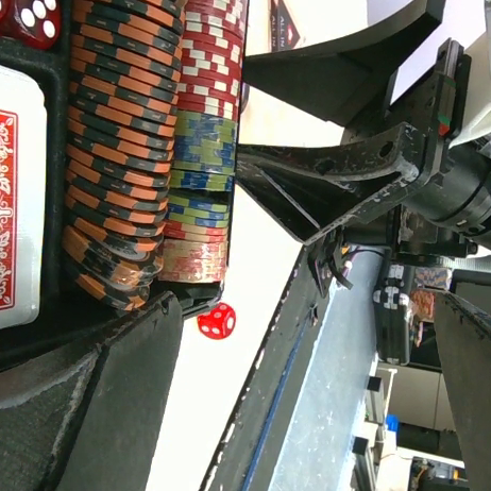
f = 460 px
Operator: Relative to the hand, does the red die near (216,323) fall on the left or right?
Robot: I'm going with left.
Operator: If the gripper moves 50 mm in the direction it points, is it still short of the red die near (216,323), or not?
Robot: yes
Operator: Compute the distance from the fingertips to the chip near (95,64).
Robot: Around 99 mm to the chip near (95,64).
